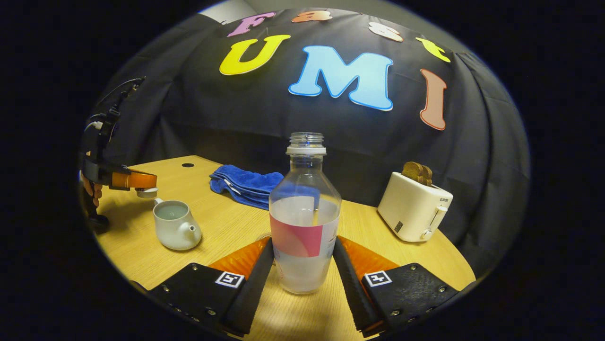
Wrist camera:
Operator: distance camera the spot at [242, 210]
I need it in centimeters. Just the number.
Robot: 32.5
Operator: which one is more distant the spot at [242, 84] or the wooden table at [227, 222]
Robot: spot at [242, 84]
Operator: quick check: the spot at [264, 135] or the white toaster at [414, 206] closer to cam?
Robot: white toaster at [414, 206]
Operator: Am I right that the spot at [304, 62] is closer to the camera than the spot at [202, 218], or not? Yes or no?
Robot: No
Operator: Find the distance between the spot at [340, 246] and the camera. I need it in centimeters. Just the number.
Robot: 12.0
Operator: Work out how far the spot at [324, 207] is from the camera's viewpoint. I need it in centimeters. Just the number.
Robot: 10.4
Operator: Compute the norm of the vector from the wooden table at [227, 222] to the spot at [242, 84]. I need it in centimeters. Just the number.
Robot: 59.2
